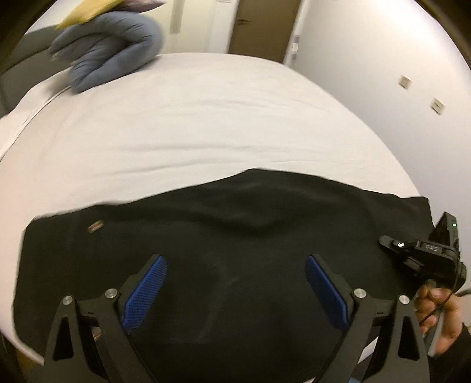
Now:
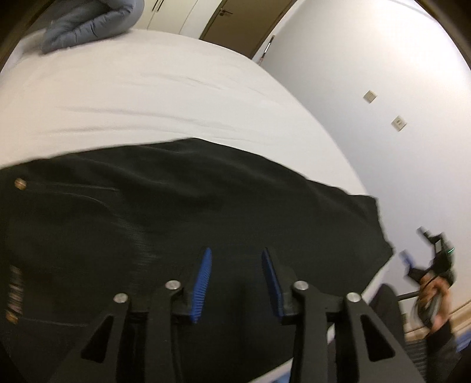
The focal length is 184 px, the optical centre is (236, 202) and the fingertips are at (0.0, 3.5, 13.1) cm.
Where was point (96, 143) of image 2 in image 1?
[163, 183]
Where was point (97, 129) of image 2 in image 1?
[157, 168]
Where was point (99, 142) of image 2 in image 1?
[164, 181]
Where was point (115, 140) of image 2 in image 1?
[179, 179]
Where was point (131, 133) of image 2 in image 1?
[191, 169]
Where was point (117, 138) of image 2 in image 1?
[180, 175]
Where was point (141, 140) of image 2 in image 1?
[204, 178]
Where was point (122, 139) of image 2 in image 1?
[186, 177]
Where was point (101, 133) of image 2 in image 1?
[163, 172]
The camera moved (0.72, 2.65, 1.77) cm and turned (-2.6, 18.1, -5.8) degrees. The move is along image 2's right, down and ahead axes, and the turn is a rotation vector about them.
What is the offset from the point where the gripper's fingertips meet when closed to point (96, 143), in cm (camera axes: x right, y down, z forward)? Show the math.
Same point in image 1: (163, 183)
Lens distortion: too large to triangulate
Depth ≈ 18.0 cm
Right of the camera ≈ -18.1 cm
Down from the camera ≈ -7.7 cm
From the fingertips = (right, down, depth) - fingertips = (-18.1, -7.7, 18.0) - (0.0, 3.5, 13.1) = (-18.1, -11.2, 4.9) cm
Would closing now pinch that exact spot? no
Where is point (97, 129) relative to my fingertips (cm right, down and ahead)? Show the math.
Same point in image 1: (157, 168)
Lens distortion: too large to triangulate
Depth ≈ 19.1 cm
Right of the camera ≈ -19.7 cm
Down from the camera ≈ -10.4 cm
From the fingertips = (right, down, depth) - fingertips = (-19.7, -10.4, 19.1) - (0.0, 3.5, 13.1) = (-19.7, -13.9, 6.0) cm
Would closing now pinch that exact spot? no
